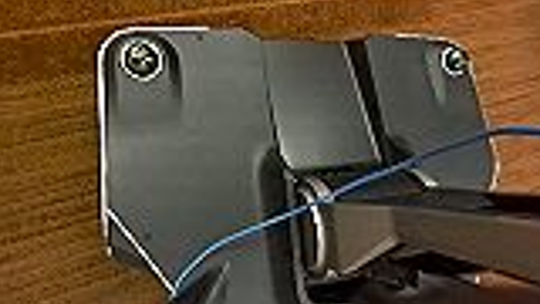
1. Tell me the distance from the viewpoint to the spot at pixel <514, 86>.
1055 millimeters.
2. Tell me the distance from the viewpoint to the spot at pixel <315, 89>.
512 millimeters.
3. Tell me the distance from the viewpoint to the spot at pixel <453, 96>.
558 millimeters.
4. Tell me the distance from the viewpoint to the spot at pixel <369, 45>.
530 millimeters.
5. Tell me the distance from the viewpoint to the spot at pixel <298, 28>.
801 millimeters.
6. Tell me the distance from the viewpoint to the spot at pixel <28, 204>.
601 millimeters.
